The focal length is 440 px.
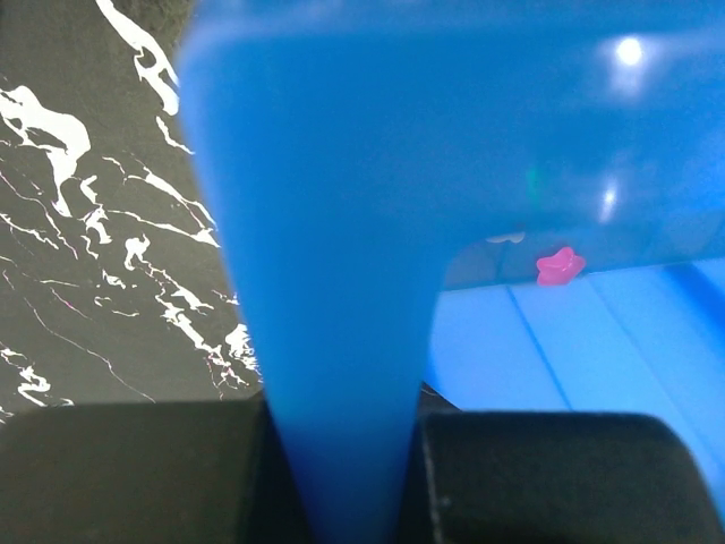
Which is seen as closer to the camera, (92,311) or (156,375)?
(92,311)

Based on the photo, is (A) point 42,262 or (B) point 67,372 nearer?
(A) point 42,262

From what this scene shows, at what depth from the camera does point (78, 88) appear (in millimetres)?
167

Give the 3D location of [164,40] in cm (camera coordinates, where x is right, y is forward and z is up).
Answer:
(-7.3, 16.0, 8.7)

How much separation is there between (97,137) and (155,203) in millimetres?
35

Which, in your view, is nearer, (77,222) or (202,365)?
(77,222)

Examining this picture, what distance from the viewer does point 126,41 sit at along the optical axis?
0.159 m

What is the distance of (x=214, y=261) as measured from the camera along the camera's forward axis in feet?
0.741

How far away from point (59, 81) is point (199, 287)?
0.361ft

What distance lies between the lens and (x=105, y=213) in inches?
7.96

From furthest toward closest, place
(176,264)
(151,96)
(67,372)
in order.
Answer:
(67,372)
(176,264)
(151,96)

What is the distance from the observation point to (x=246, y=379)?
0.289 m

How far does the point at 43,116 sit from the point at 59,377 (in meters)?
0.170

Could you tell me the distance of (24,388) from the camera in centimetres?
27.1

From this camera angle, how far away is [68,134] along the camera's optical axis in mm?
178

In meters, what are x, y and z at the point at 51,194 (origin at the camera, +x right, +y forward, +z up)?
(-0.138, 0.193, 0.036)

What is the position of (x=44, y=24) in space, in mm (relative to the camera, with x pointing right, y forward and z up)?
(-112, 153, 88)

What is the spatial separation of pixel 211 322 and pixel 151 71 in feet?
0.445

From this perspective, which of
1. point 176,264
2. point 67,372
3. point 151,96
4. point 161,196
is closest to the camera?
point 151,96

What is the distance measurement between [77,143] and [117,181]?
2.1 centimetres

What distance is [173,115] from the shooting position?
17.7 cm

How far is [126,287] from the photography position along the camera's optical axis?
0.755ft

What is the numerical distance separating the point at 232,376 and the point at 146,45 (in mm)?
195
